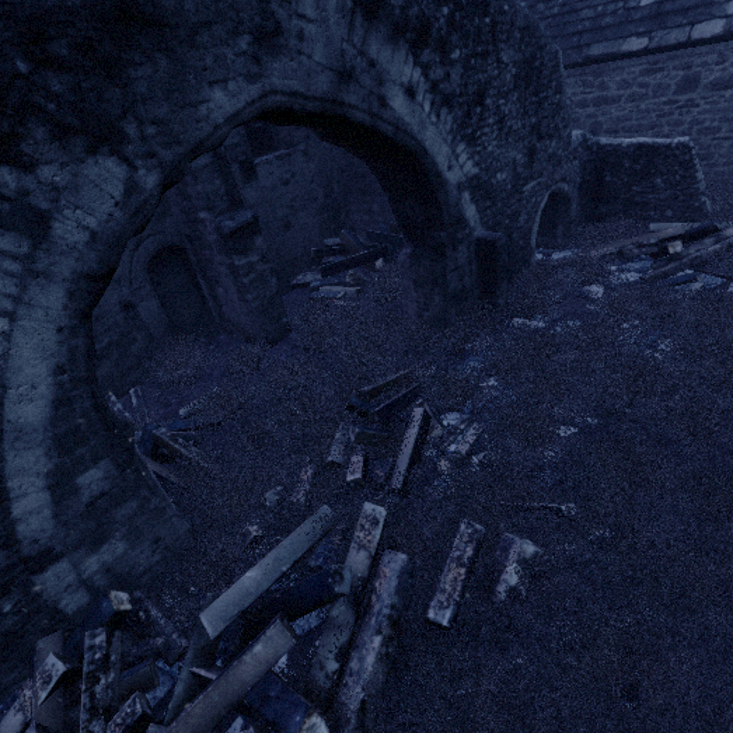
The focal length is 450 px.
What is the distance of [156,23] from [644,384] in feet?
17.6

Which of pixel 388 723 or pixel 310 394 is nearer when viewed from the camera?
pixel 388 723

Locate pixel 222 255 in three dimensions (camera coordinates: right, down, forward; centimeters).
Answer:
(-235, -179, 712)

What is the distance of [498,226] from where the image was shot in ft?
22.3

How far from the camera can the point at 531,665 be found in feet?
10.0

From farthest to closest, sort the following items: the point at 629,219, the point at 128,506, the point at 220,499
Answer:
1. the point at 629,219
2. the point at 220,499
3. the point at 128,506

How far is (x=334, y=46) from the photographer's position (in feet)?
12.7

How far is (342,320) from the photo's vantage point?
7933mm

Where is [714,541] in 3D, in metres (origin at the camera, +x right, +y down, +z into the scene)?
(2.60, 1.32, 3.54)

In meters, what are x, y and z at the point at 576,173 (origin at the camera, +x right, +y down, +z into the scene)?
(3.69, -3.43, 8.22)

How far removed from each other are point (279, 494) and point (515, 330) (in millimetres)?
3846

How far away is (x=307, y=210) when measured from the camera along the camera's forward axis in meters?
9.73

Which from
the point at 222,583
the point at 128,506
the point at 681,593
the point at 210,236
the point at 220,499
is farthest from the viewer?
the point at 210,236

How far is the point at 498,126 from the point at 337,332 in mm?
3708

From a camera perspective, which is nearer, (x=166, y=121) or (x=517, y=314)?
(x=166, y=121)

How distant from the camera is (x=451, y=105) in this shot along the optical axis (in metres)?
5.23

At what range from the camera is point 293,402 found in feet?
19.9

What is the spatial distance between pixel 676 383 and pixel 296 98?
493 centimetres

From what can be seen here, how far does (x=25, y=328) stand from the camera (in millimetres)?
2816

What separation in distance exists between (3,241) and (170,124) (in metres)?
1.36

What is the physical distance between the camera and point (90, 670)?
3210mm

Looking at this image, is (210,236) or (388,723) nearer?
(388,723)

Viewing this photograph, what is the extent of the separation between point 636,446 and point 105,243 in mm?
4857
